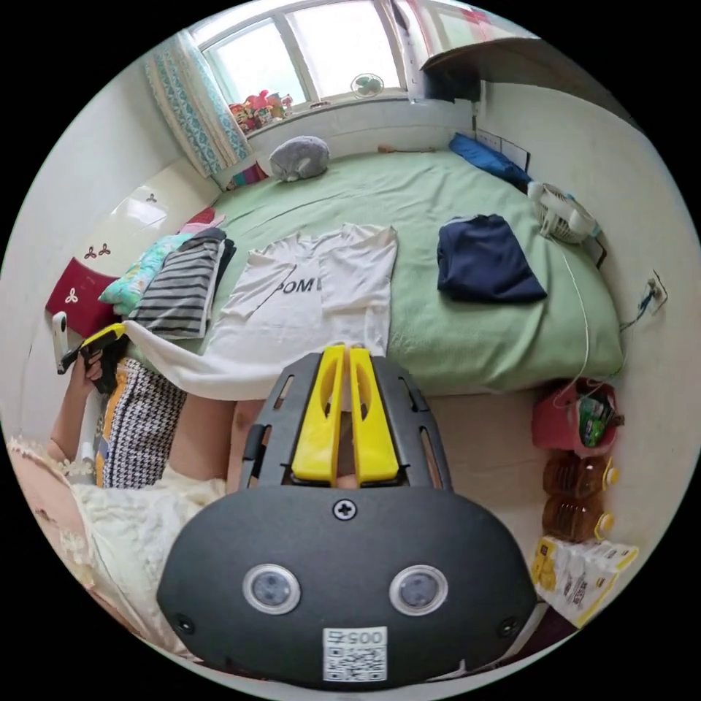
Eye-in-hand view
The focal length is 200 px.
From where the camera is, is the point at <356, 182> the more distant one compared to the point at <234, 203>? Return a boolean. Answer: False
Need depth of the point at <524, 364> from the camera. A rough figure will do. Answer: 14 in
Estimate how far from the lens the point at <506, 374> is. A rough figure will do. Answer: 15 in
